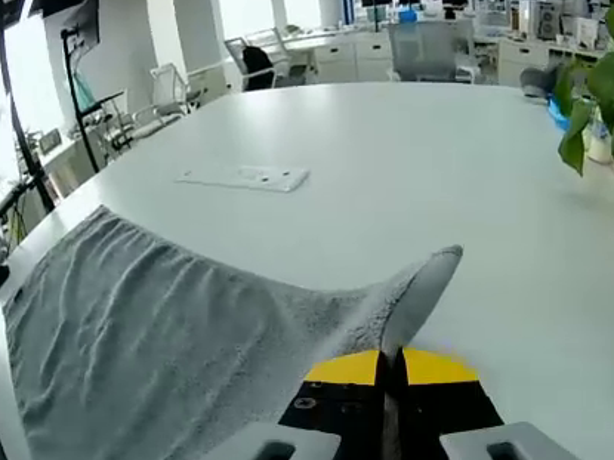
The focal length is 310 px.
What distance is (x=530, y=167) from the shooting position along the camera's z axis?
0.342 meters

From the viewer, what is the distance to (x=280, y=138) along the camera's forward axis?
1.952ft

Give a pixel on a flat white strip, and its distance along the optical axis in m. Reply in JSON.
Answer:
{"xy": [241, 176], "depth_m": 0.493}

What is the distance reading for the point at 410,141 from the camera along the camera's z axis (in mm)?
472

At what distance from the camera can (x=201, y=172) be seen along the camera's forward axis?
554mm

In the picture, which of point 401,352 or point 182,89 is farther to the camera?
point 182,89

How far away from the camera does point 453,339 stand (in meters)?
0.201

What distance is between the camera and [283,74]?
8.200ft

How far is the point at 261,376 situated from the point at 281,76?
2.680 m

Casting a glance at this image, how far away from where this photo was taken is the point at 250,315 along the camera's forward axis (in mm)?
269

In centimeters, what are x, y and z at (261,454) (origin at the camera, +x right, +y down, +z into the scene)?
(-1.4, 5.0, 5.7)

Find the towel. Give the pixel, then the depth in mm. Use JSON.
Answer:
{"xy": [176, 352], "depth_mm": 251}

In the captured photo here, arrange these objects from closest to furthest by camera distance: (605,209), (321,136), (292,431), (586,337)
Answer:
1. (292,431)
2. (586,337)
3. (605,209)
4. (321,136)

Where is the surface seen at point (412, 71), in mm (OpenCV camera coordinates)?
(699, -1130, 1929)

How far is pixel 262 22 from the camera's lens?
5108mm

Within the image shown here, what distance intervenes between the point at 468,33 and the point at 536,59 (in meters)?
0.567

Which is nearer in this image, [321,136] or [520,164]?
[520,164]

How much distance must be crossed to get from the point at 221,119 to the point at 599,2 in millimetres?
7041

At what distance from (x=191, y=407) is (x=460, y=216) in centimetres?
31.5
